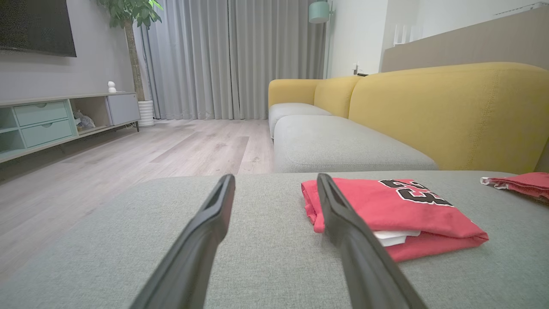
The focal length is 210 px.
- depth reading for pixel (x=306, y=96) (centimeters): 277.6
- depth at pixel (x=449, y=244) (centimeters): 25.2
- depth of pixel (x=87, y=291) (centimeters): 21.1
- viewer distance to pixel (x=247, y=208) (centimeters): 34.7
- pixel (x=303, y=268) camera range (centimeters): 23.6
